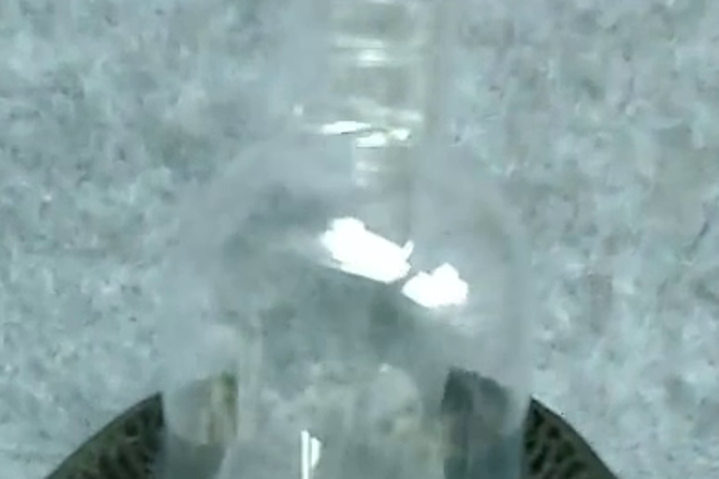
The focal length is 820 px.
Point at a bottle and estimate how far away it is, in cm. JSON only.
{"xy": [349, 316], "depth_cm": 11.5}
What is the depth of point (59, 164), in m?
0.12
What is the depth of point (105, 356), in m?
0.12
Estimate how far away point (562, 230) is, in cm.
12.8
